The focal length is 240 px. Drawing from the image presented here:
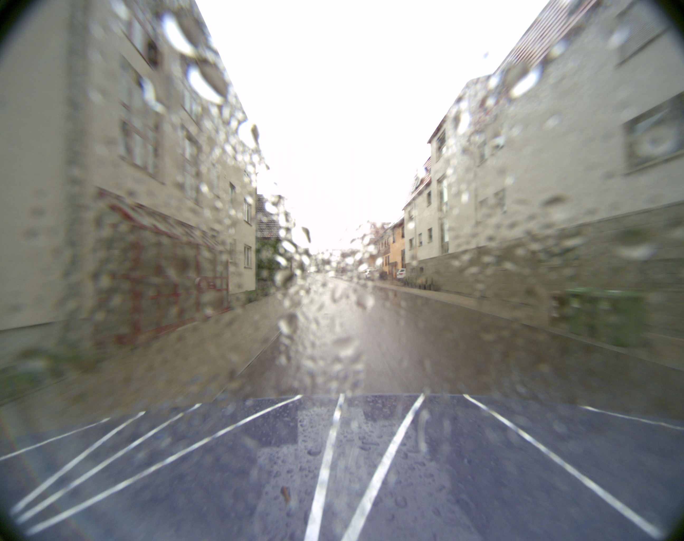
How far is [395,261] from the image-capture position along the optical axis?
30.8 metres

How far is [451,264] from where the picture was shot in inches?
597

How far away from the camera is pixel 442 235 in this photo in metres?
17.0

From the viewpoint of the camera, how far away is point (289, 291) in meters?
18.7

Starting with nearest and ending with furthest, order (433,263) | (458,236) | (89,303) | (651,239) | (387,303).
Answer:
(89,303) < (651,239) < (387,303) < (458,236) < (433,263)

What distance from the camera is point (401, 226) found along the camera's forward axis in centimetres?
2857

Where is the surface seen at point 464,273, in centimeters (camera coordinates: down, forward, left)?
(1, 1359, -687)

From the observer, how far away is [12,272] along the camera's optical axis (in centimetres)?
343

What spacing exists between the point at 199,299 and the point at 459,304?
10394mm

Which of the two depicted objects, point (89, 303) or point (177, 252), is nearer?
point (89, 303)

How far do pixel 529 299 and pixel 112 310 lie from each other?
12.1 meters

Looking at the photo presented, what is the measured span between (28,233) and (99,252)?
0.82 metres

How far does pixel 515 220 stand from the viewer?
31.8 ft

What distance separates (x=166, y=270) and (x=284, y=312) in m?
4.94

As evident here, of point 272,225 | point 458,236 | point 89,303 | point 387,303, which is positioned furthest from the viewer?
point 272,225

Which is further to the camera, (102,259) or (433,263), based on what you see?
(433,263)

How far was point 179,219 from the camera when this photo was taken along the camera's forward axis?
278 inches

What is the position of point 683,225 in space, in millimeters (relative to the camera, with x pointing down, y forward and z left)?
(-982, 5012, -7100)

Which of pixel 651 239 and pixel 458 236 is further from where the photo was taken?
pixel 458 236

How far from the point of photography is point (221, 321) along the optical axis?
24.6 feet

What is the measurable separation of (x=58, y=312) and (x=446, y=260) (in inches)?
656

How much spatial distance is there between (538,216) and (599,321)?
5.10 metres

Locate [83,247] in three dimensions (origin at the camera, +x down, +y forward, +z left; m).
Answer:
(-0.45, 4.21, 4.55)
